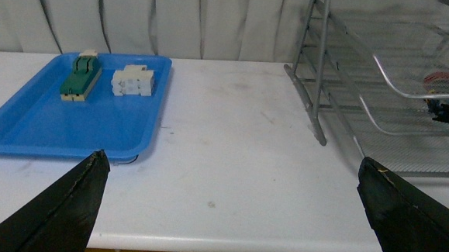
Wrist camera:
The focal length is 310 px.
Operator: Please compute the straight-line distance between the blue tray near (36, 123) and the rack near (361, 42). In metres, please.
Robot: 0.52
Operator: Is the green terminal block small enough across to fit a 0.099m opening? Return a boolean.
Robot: True
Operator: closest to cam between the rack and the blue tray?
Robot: rack
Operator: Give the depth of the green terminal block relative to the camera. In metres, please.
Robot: 0.59
